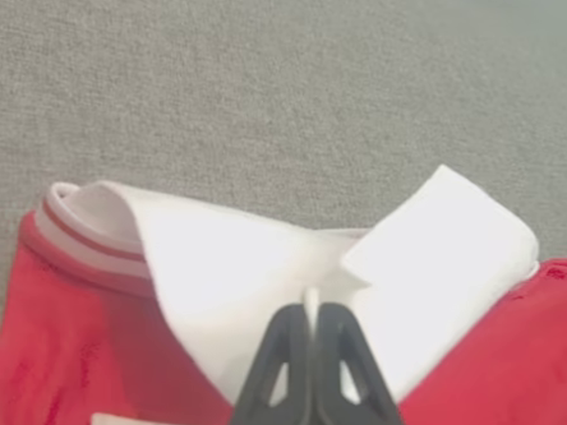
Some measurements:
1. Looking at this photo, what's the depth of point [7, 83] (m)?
0.199
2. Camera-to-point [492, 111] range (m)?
0.324
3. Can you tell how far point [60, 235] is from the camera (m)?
0.170
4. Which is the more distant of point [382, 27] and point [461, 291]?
point [382, 27]
